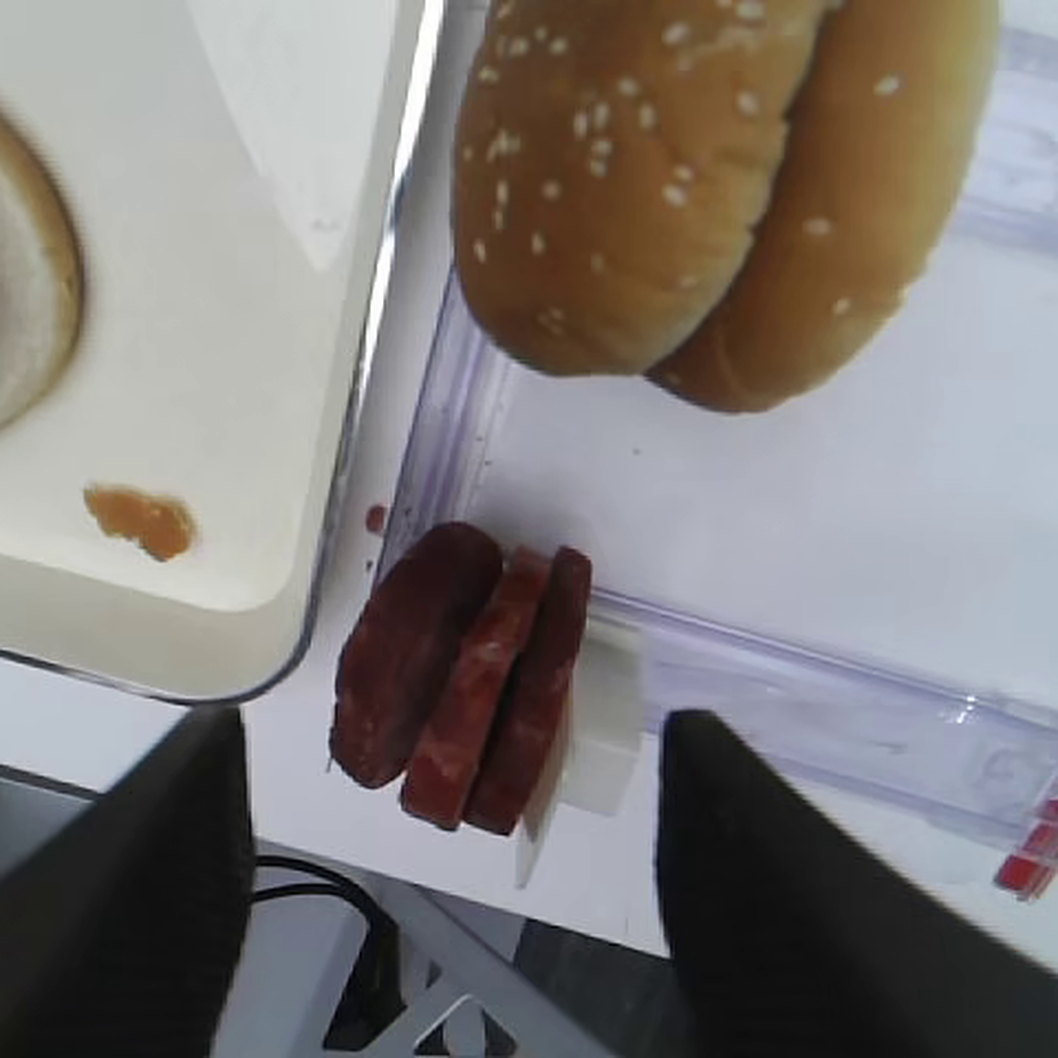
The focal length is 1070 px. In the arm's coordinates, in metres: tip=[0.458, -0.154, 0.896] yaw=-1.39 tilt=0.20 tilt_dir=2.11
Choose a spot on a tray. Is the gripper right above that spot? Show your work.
Tray: pixel (236, 241)
Spot straight below the gripper: (560, 402)
Error right in the picture ≈ -0.068 m
Error up in the picture ≈ 0.032 m
Picture right, in the arm's axes = (cos(yaw), sin(yaw)) = (cos(-1.39), sin(-1.39)) = (0.180, -0.984)
Picture up, in the arm's axes = (-sin(yaw), cos(yaw)) = (0.984, 0.180)
Move = error right × picture right + error up × picture up = -0.068 × (0.180, -0.984) + 0.032 × (0.984, 0.180) = (0.019, 0.073) m
Goal = tip + move = (0.458, -0.154) + (0.019, 0.073) = (0.477, -0.081) m
Length of the move = √(0.019² + 0.073²) = 0.075 m
Lined up (within 0.02 m)? 0.075 ≥ 0.02, so no
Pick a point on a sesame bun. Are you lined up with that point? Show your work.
Sesame bun: pixel (622, 122)
Spot straight below the gripper: (560, 402)
Error right in the picture ≈ 0.011 m
Error up in the picture ≈ 0.067 m
Picture right, in the arm's axes = (cos(yaw), sin(yaw)) = (cos(-1.39), sin(-1.39)) = (0.180, -0.984)
Picture up, in the arm's axes = (-sin(yaw), cos(yaw)) = (0.984, 0.180)
Move = error right × picture right + error up × picture up = 0.011 × (0.180, -0.984) + 0.067 × (0.984, 0.180) = (0.068, 0.001) m
Goal = tip + move = (0.458, -0.154) + (0.068, 0.001) = (0.526, -0.153) m
Length of the move = √(0.068² + 0.001²) = 0.068 m
Lined up (within 0.02 m)? 0.068 ≥ 0.02, so no
